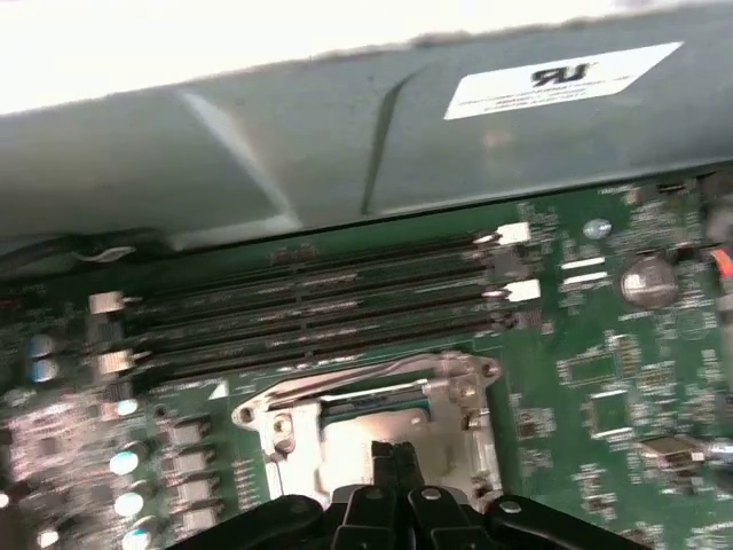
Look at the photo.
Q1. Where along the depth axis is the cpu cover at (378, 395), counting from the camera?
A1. 0.168 meters

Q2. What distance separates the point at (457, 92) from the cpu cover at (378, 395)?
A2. 0.125 meters

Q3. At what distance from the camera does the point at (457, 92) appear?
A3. 0.065 meters

